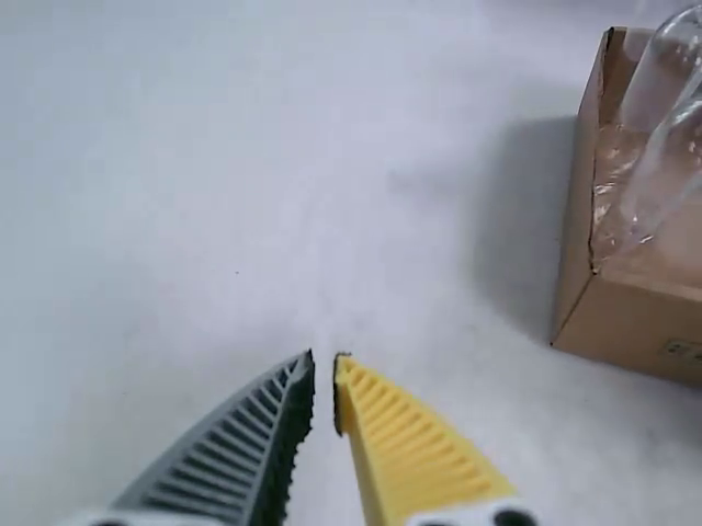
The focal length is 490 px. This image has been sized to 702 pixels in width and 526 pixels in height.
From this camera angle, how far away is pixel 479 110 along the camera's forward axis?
0.266m

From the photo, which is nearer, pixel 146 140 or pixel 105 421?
pixel 105 421

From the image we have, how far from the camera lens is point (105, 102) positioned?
0.914 ft

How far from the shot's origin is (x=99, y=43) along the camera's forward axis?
311mm

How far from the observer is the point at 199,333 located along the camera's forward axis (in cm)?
19.7

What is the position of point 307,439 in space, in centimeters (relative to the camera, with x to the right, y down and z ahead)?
(-1.6, 6.2, 17.3)

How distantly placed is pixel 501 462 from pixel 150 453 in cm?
12.1

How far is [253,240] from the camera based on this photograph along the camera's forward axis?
22.2cm

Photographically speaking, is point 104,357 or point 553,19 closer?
point 104,357

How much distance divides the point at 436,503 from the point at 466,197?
6.74 inches

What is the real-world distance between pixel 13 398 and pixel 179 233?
8.9 cm

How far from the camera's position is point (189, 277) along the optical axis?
8.35 inches

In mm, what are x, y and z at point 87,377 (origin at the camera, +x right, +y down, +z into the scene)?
(-101, 43, 189)

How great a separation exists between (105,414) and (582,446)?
168 mm

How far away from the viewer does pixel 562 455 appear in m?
0.168

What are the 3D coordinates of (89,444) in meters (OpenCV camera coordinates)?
(-0.093, 0.063, 0.175)

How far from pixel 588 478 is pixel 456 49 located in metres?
0.239

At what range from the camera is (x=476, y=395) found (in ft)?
0.591

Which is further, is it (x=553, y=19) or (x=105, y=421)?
(x=553, y=19)

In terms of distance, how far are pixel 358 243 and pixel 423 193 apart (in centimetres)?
4.3

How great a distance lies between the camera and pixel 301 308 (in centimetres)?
20.2
